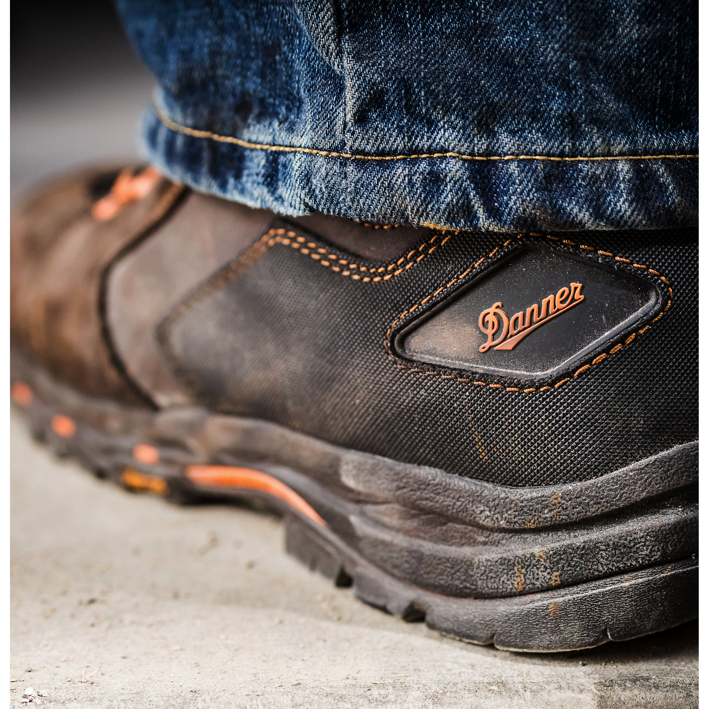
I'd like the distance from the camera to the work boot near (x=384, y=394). 31.0 cm
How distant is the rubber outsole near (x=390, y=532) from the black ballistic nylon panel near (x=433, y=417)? 4.0 cm
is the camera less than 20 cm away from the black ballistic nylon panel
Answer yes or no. No
